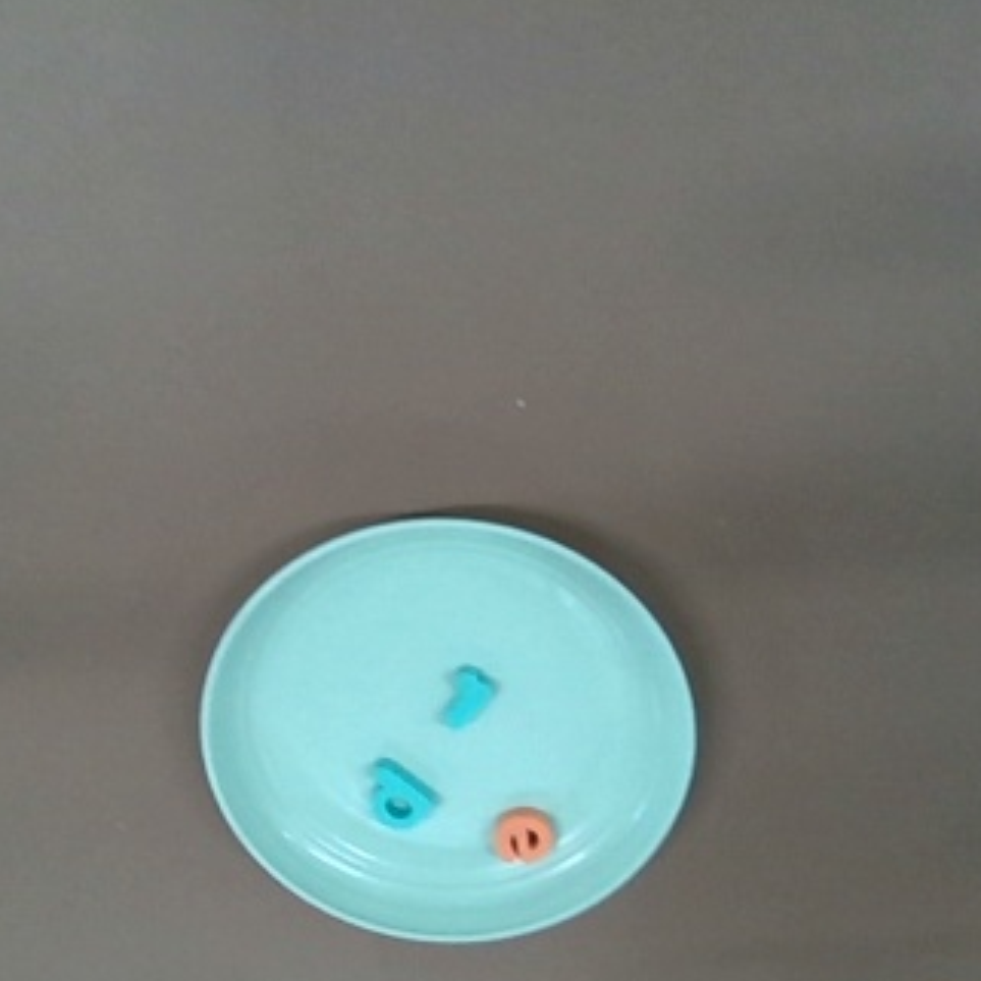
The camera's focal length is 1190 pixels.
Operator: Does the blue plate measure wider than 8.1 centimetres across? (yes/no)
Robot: yes
